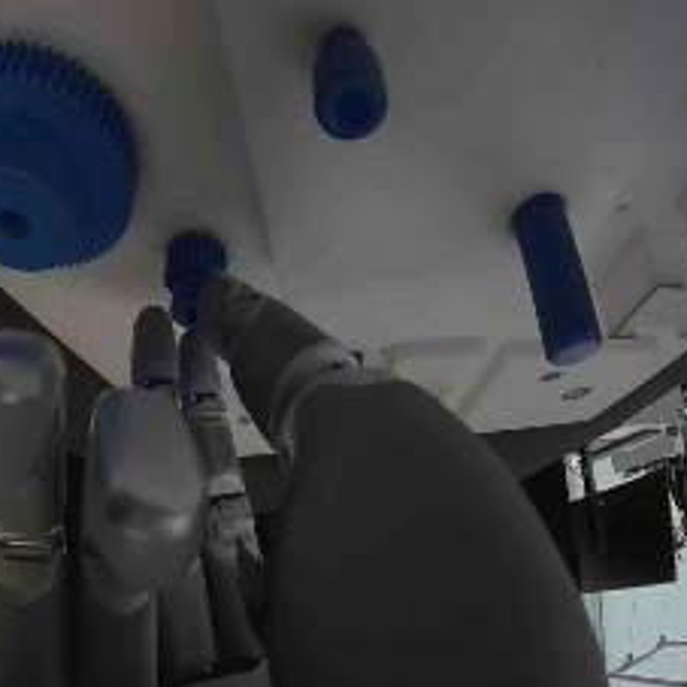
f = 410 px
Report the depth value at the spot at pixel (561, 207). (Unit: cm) The spot at pixel (561, 207) sits about 10.9 cm away.
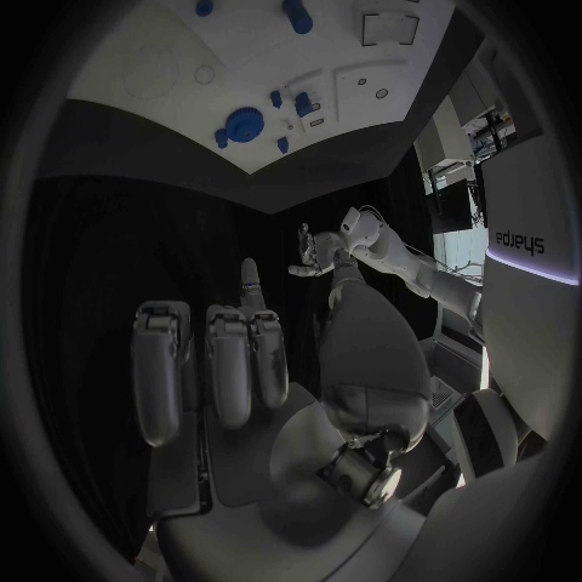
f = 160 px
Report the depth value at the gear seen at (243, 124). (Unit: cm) The gear seen at (243, 124) sits about 19.0 cm away.
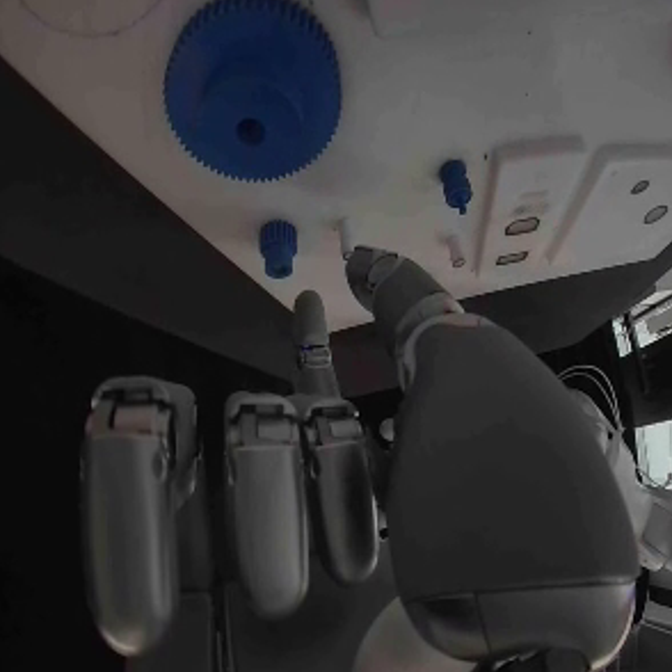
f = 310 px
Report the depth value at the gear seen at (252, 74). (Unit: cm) The gear seen at (252, 74) sits about 7.9 cm away.
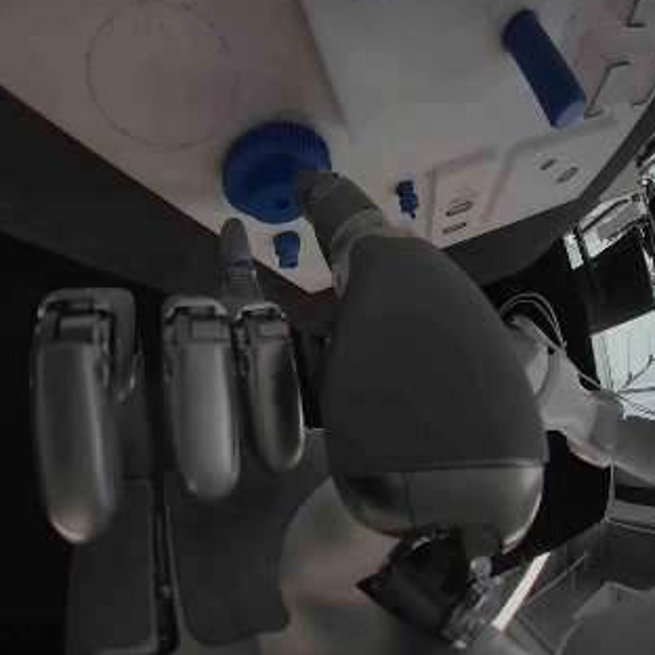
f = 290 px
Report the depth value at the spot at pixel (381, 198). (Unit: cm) The spot at pixel (381, 198) sits about 19.8 cm away.
